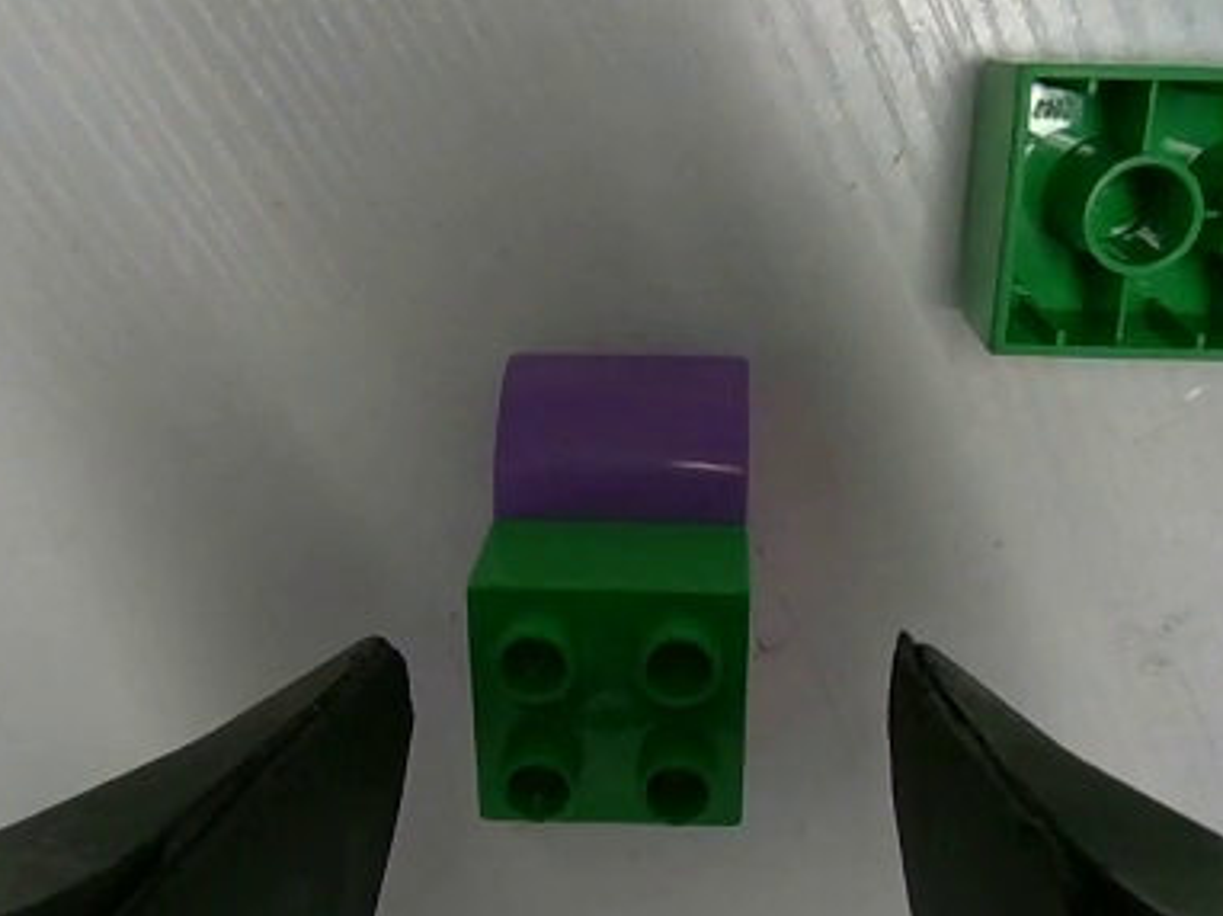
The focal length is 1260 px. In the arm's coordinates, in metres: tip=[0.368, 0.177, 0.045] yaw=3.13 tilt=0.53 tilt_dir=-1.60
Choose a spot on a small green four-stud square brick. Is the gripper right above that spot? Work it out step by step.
Small green four-stud square brick: at (609, 680)
Spot straight below the gripper: (646, 667)
Error right in the picture ~ -0.004 m
Error up in the picture ~ 0.002 m
Picture right, in the arm's axes = (cos(yaw), sin(yaw)) = (cos(3.13), sin(3.13)) = (-1.000, 0.012)
Picture up, in the arm's axes = (-sin(yaw), cos(yaw)) = (-0.012, -1.000)
Move = error right * picture right + error up * picture up = -0.004 * (-1.000, 0.012) + 0.002 * (-0.012, -1.000) = (0.004, -0.002) m
Goal = tip + move = (0.368, 0.177) + (0.004, -0.002) = (0.372, 0.175) m
Length of the move = sqrt(0.004**2 + (-0.002)**2) = 0.004 m
Lined up (within 0.02 m)? 0.004 < 0.02, so yes
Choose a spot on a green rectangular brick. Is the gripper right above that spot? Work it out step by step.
Green rectangular brick: at (1211, 212)
Spot straight below the gripper: (646, 667)
Error right in the picture ~ 0.063 m
Error up in the picture ~ 0.053 m
Picture right, in the arm's axes = (cos(yaw), sin(yaw)) = (cos(3.13), sin(3.13)) = (-1.000, 0.012)
Picture up, in the arm's axes = (-sin(yaw), cos(yaw)) = (-0.012, -1.000)
Move = error right * picture right + error up * picture up = 0.063 * (-1.000, 0.012) + 0.053 * (-0.012, -1.000) = (-0.064, -0.052) m
Goal = tip + move = (0.368, 0.177) + (-0.064, -0.052) = (0.304, 0.125) m
Length of the move = sqrt((-0.064)**2 + (-0.052)**2) = 0.082 m
Lined up (within 0.02 m)? 0.082 >= 0.02, so no
